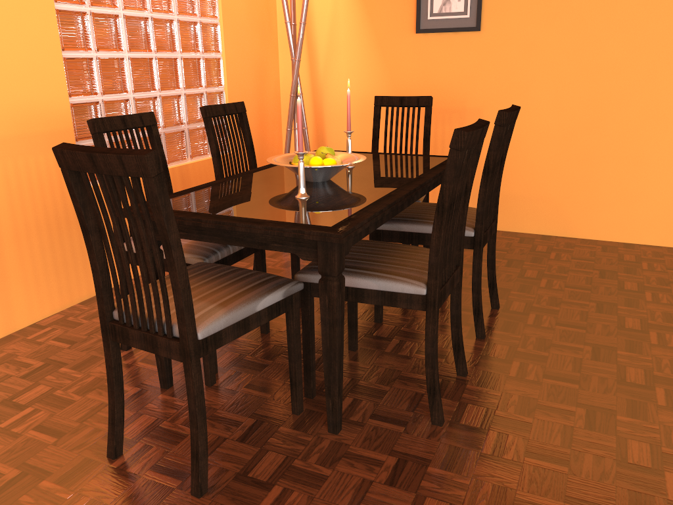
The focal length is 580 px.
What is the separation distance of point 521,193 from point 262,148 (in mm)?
1589

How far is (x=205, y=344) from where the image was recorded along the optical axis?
1315 millimetres

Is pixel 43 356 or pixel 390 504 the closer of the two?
pixel 390 504

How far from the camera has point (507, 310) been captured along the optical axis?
233 cm

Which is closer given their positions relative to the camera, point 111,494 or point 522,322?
point 111,494

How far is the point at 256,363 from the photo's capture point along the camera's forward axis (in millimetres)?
1951

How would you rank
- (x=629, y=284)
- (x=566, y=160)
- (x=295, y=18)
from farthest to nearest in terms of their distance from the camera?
(x=295, y=18)
(x=566, y=160)
(x=629, y=284)

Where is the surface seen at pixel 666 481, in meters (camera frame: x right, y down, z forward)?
(0.78, 0.54, 1.38)

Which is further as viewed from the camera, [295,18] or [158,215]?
[295,18]

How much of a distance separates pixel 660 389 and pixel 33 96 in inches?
93.4

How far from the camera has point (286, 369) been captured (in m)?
1.91

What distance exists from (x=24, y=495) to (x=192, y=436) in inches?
16.9

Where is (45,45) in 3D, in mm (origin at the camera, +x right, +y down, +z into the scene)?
(-1099, -782, 2197)

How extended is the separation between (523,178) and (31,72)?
97.6 inches

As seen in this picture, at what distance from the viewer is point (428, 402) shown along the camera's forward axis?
1.60 meters

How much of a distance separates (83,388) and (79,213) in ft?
2.52

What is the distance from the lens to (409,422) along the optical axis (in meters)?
1.62

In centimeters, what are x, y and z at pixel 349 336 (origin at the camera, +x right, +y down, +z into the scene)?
(4, 29, 201)

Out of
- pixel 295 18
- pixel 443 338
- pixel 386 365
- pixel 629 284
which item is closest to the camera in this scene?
pixel 386 365

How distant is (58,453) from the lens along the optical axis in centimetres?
151

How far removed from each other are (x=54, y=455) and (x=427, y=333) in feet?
3.35

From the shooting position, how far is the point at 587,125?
308cm

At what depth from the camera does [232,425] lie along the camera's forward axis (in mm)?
1621
